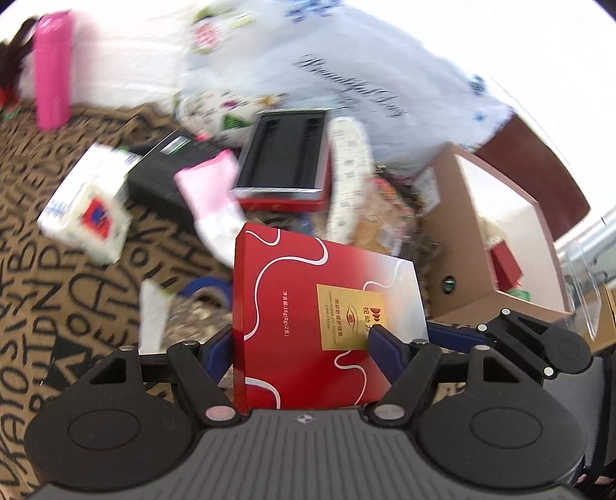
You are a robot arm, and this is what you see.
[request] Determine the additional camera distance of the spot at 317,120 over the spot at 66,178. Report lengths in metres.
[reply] About 0.095m.
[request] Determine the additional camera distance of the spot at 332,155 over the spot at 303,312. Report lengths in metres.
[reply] About 0.186m.
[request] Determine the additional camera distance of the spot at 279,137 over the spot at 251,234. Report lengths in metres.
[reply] About 0.178m.
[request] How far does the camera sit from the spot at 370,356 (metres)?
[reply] About 0.134m.
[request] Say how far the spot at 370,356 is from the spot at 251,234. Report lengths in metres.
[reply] About 0.086m.
